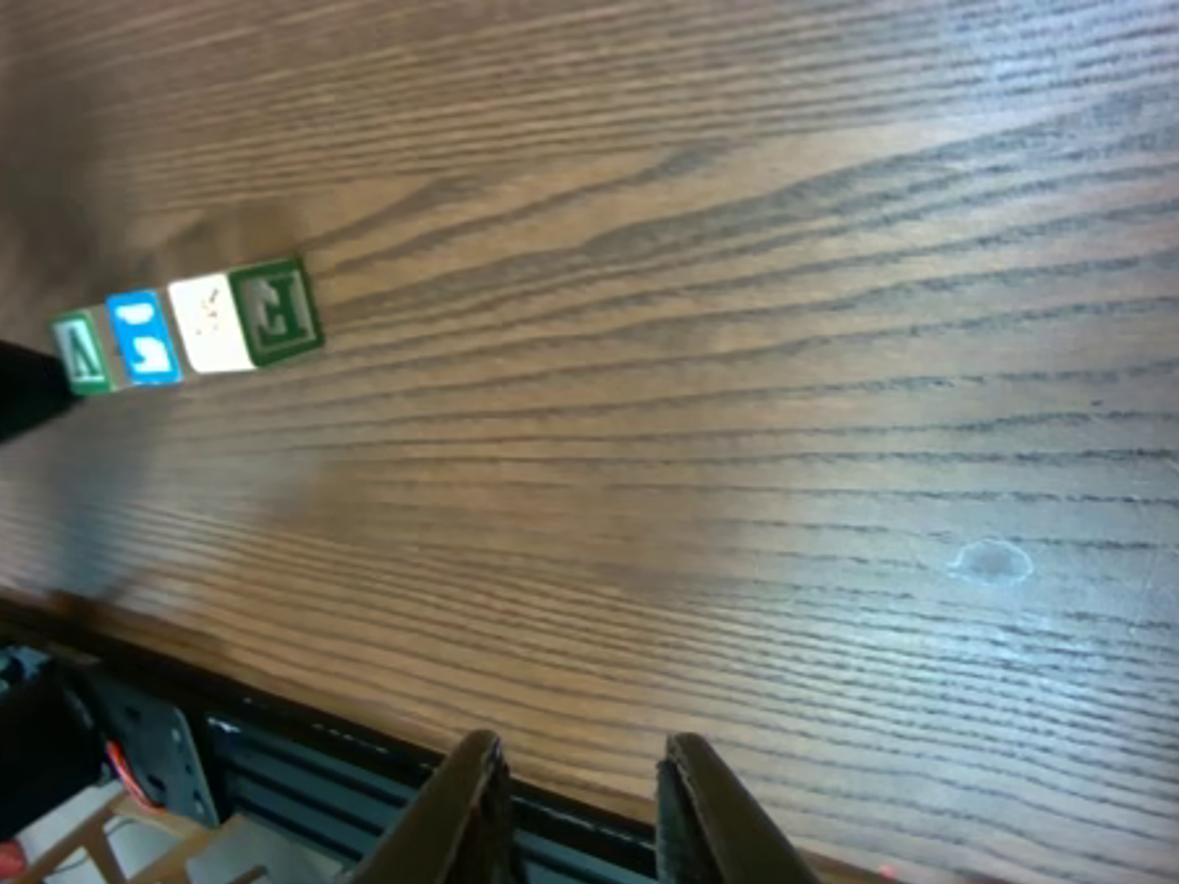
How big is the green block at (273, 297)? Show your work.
Real size ~ 2.8 cm
Edge pixels: (265, 264), (288, 356)
Size in the image = sqrt((288 - 265)**2 + (356 - 264)**2) = 95 px
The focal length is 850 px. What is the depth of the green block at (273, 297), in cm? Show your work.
Depth = focal length * real size / size in the image = 850 * 2.8 / 95 = 25.1 cm
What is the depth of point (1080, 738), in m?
0.19
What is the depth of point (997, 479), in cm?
17.9
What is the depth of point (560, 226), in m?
0.21
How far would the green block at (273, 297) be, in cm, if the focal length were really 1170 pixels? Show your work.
Depth = focal length * real size / size in the image = 1170 * 2.8 / 95 = 34.5 cm
